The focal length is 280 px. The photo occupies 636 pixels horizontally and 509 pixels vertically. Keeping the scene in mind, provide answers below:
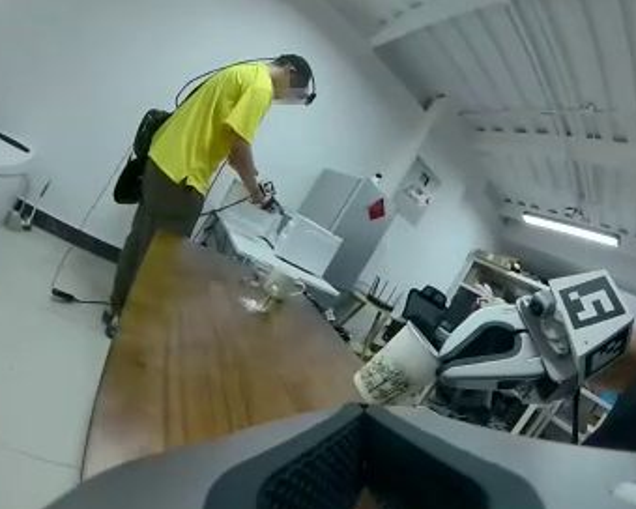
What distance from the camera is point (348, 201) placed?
2.004m

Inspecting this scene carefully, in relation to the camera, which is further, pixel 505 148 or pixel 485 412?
pixel 505 148

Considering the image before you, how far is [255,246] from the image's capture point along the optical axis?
4.771 ft

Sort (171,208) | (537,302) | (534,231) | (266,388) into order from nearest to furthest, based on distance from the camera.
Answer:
(537,302), (266,388), (171,208), (534,231)

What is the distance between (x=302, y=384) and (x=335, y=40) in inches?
105.50

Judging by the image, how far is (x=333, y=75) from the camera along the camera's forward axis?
2.216 m

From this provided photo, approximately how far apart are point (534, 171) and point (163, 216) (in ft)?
11.777

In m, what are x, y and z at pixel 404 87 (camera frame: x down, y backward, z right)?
(-1.715, -2.528, 0.839)

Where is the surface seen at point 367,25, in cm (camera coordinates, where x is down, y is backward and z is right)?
(-212.6, -216.6, 39.3)

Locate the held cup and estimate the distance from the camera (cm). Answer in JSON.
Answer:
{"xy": [393, 371], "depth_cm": 26.3}

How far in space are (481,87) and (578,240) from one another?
8.655 ft

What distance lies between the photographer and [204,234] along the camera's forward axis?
84.96 inches

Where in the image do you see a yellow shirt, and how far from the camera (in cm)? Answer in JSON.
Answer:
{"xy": [208, 146], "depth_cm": 119.0}

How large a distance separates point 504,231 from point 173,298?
15.182ft

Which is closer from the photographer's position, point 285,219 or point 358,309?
point 285,219

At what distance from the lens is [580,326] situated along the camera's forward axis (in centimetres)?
18.0

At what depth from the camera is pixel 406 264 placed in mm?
3001

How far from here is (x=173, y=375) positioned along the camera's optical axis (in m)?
0.338

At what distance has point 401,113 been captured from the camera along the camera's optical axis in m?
2.587
